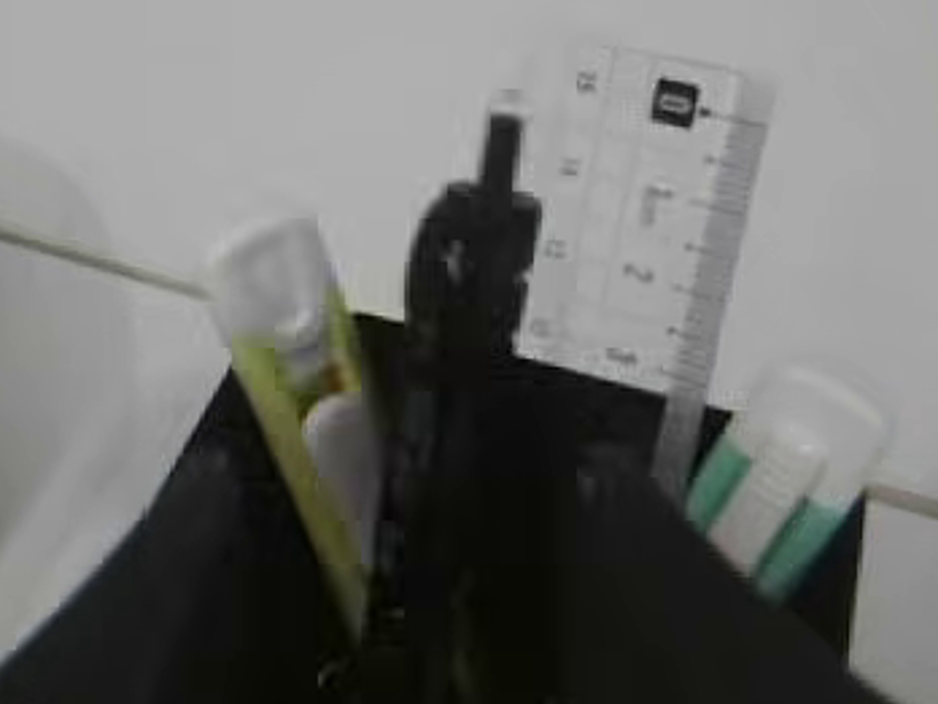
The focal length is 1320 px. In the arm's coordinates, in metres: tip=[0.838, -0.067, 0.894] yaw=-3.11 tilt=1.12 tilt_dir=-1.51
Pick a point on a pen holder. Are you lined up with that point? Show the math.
Pen holder: at (349, 691)
Spot straight below the gripper: (412, 681)
Gap right in the image ≈ -0.008 m
Gap up in the image ≈ 0.001 m
Image right, in the arm's axes = (cos(yaw), sin(yaw)) = (cos(-3.11), sin(-3.11)) = (-1.000, -0.032)
Image up, in the arm's axes = (-sin(yaw), cos(yaw)) = (0.032, -1.000)
Move = gap right × image right + gap up × image up = -0.008 × (-1.000, -0.032) + 0.001 × (0.032, -1.000) = (0.008, -0.001) m
Target = tip + move = (0.838, -0.067) + (0.008, -0.001) = (0.846, -0.068) m
Length of the move = √(0.008² + (-0.001)²) = 0.008 m
Lined up (within 0.02 m)? 0.008 < 0.02, so yes
